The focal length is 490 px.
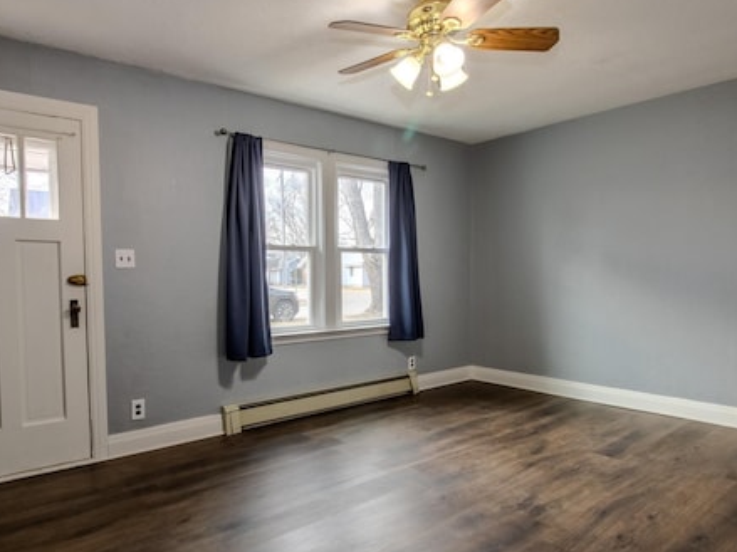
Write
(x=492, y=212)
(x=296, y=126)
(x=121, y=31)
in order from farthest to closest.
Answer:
(x=492, y=212) > (x=296, y=126) > (x=121, y=31)

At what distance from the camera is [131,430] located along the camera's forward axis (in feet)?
9.79

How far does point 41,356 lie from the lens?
2644 millimetres

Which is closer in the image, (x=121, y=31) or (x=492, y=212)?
(x=121, y=31)

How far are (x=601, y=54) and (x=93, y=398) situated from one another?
3.87 meters

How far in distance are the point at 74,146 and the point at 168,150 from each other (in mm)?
599

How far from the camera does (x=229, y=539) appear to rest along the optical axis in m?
2.02

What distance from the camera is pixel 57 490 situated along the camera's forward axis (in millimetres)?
2406

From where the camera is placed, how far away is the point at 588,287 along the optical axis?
15.4 ft

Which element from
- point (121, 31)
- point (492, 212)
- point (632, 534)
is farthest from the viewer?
point (492, 212)

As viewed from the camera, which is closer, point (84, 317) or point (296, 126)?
point (84, 317)

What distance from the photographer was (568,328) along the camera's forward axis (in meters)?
4.82

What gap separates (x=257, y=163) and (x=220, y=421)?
1937mm

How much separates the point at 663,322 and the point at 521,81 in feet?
7.47

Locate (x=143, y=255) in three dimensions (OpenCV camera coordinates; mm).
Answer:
(-1509, -135, 3102)

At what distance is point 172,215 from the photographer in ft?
10.7

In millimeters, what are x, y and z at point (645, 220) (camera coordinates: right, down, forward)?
(2265, -444, 4399)

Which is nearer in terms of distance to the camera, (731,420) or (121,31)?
(121,31)

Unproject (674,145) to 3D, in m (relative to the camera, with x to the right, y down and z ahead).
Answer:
(2.38, -1.02, 4.26)

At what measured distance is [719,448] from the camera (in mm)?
3427

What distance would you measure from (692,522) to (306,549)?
1.79 metres

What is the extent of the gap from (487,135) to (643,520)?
12.6 feet

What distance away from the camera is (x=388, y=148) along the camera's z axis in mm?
4744
